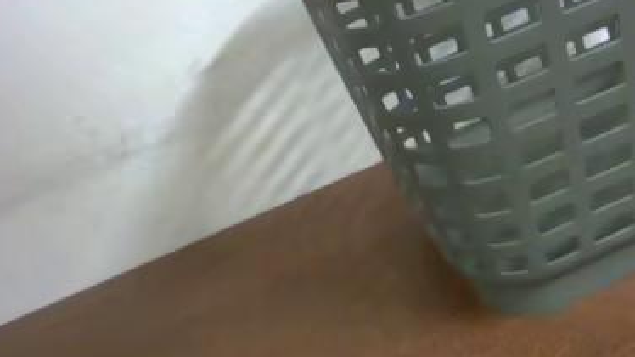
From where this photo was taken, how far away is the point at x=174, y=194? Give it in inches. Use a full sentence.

Seen from the camera, the point at x=174, y=194 lies at a depth of 24.5 inches.

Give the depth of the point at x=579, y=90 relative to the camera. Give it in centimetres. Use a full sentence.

The z-distance from the camera to the point at x=579, y=90 is 25.2 centimetres.

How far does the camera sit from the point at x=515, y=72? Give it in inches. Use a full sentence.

The point at x=515, y=72 appears at a camera distance of 9.6 inches.

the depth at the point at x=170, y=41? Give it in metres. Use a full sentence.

Looking through the camera, the point at x=170, y=41 is about 0.566 metres away.

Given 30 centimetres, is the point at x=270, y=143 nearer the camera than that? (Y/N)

N.

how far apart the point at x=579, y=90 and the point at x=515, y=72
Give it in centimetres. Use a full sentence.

The point at x=579, y=90 and the point at x=515, y=72 sit about 3.7 centimetres from each other.

